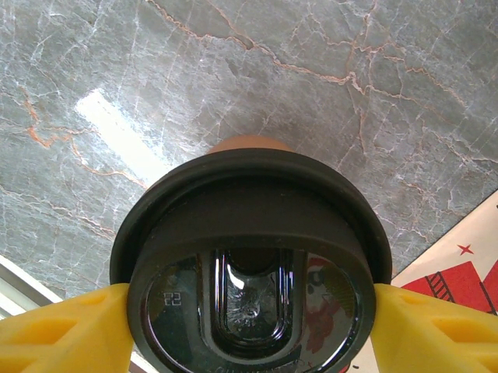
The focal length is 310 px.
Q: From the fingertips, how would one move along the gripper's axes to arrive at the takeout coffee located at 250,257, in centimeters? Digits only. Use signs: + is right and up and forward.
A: (-0.1, 1.9, -0.3)
